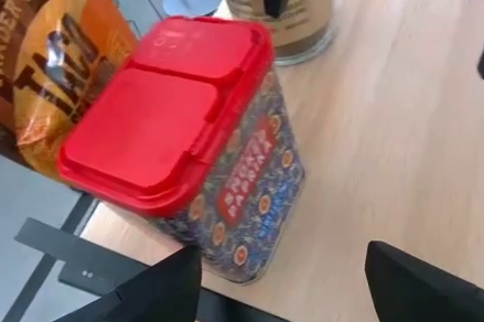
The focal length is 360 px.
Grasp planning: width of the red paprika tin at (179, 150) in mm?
61mm

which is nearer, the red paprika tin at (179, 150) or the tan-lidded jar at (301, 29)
the red paprika tin

